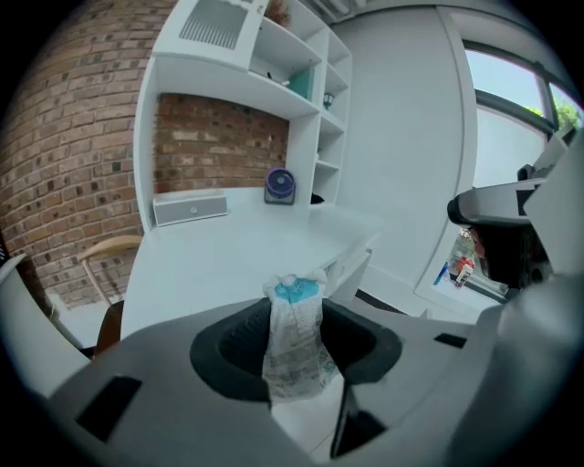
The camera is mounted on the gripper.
Q1. Report the depth value at pixel [174, 300].
A1. 13.9 cm

Q2. Quick one: depth of the wrapper located at [293, 306]?
A2. 9.3 cm

Q3. Along the optical axis, what's the offset from pixel [318, 258] to pixel [203, 192]?
A3. 16.9 cm

Q4. Say how much deeper pixel [247, 157] sits than pixel [246, 219].
A4. 24.0 cm

